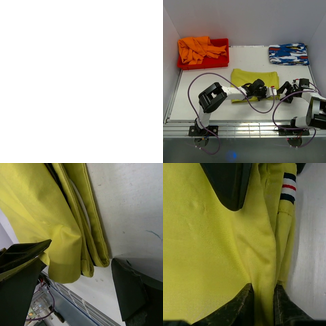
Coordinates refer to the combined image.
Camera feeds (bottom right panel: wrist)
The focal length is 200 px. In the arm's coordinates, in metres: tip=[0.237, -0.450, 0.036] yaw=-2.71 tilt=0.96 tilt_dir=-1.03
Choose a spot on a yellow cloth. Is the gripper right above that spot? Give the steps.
Yellow cloth: pixel (176, 245)
Going straight down, the gripper lands at: (269, 288)
Gap right in the image ~ -0.074 m
Gap up in the image ~ 0.036 m
Image right, in the arm's axes = (cos(yaw), sin(yaw)) = (cos(-2.71), sin(-2.71)) = (-0.908, -0.418)
Image up, in the arm's axes = (-sin(yaw), cos(yaw)) = (0.418, -0.908)
Move = gap right * image right + gap up * image up = -0.074 * (-0.908, -0.418) + 0.036 * (0.418, -0.908) = (0.082, -0.002) m
New position = tip + move = (0.237, -0.450) + (0.082, -0.002) = (0.319, -0.452) m
Distance to move = sqrt(0.082**2 + (-0.002)**2) = 0.082 m
Lined up (within 0.02 m)? 0.082 >= 0.02, so no
